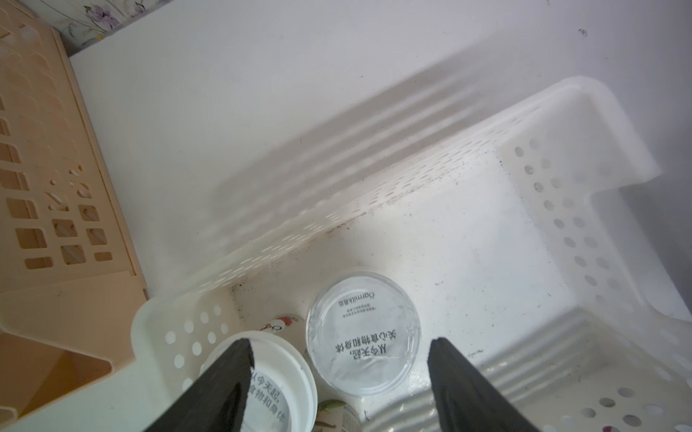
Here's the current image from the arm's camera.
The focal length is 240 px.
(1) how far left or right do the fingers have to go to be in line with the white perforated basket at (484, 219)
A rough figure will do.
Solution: Right: 12 centimeters
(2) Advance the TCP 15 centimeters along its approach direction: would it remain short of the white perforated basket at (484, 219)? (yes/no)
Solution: No
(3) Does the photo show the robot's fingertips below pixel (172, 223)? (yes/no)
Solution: Yes
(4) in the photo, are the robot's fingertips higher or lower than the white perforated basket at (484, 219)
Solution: Lower
